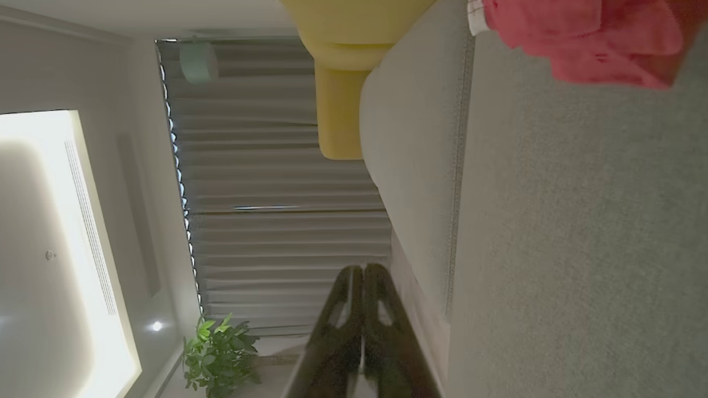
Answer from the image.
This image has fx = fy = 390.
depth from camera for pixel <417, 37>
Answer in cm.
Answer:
around 75.5 cm
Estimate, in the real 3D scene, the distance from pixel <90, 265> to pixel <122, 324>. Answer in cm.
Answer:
around 59.0 cm
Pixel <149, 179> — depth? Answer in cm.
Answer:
around 377.0 cm
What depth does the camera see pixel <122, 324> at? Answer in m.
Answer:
around 3.053 m
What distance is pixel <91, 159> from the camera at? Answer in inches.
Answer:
around 116.4 in
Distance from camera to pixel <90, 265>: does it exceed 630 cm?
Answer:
no
